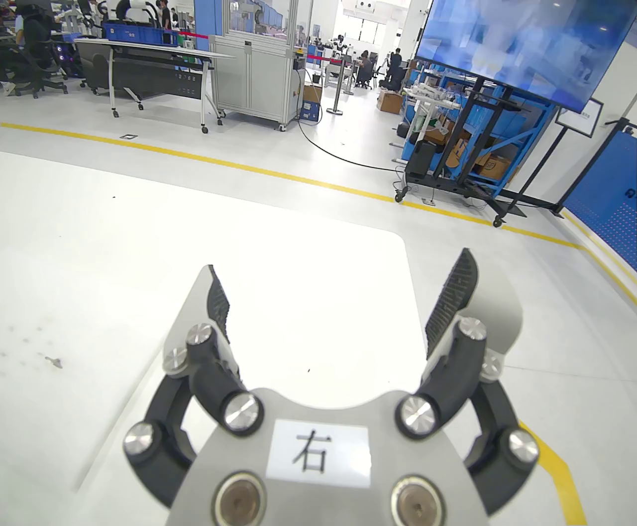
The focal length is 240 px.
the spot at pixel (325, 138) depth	317 centimeters
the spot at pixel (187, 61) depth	242 centimeters
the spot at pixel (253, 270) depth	36 centimeters
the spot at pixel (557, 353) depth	122 centimeters
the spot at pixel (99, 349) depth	24 centimeters
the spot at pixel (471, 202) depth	246 centimeters
